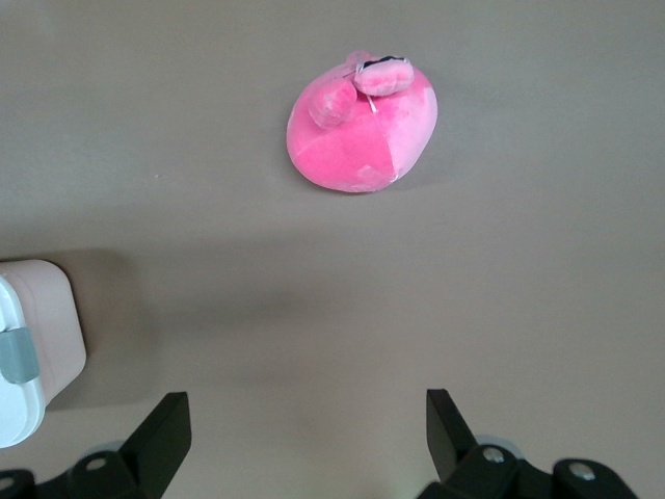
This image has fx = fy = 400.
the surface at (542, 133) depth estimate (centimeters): 55.2
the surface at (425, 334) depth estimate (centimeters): 61.1
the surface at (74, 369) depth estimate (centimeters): 58.6
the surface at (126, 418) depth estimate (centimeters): 65.2
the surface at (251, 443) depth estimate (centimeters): 65.4
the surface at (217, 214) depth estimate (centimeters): 58.6
